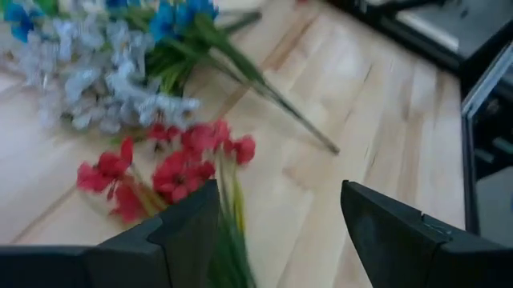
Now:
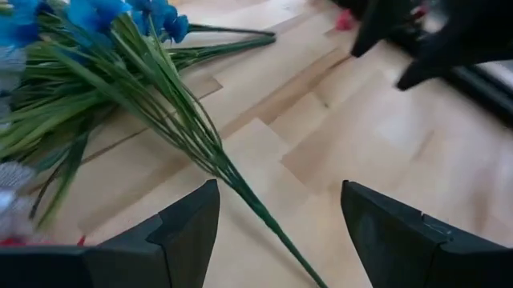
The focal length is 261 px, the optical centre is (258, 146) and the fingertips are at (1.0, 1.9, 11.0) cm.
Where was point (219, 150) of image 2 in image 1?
[262, 80]
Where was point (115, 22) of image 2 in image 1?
[197, 15]
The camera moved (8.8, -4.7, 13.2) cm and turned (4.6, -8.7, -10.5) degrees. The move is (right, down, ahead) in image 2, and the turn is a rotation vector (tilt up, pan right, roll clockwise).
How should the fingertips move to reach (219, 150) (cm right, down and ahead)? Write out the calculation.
Same point in image 1: (262, 80)
Lens distortion: small
Without the rotation = (262, 80) rotated by (-4.6, 8.7, 10.5) degrees = (312, 106)
Shift in x = 312 − 219 = 93 px
Pixels from centre = 312 − 258 = 54 px
Depth = (focal length × move right − pixels from centre × move ahead) / shift = (261 × 8.8 − 54 × 13.2) / 93 = (2296.8 − 712.8) / 93 = 1584 / 93 = 17.0 cm
Right of the camera = (x − centre x) × depth / focal length = (219 − 258) × 17.0 / 261 = -2.5 cm
Down from the camera = (y − centre y) × depth / focal length = (150 − 146) × 17.0 / 261 = 0.3 cm
From the fingertips = (right, down, depth) − fingertips = (-2.5, 0.3, 17.0) − (1.0, 1.9, 11.0) = (-3.5, -1.6, 6.0) cm
Between the fingers? no
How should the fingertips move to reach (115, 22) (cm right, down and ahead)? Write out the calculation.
Same point in image 1: (197, 15)
Lens distortion: small
Without the rotation = (197, 15) rotated by (-4.6, 8.7, 10.5) degrees = (260, 37)
Shift in x = 260 − 115 = 145 px
Pixels from centre = 260 − 258 = 2 px
Depth = (focal length × move right − pixels from centre × move ahead) / shift = (261 × 8.8 − 2 × 13.2) / 145 = (2296.8 − 26.4) / 145 = 2270.4 / 145 = 15.7 cm
Right of the camera ≈ -8.8 cm
Down from the camera ≈ -7.6 cm
From the fingertips = (right, down, depth) − fingertips = (-8.8, -7.6, 15.7) − (1.0, 1.9, 11.0) = (-9.8, -9.5, 4.7) cm
Between the fingers? no
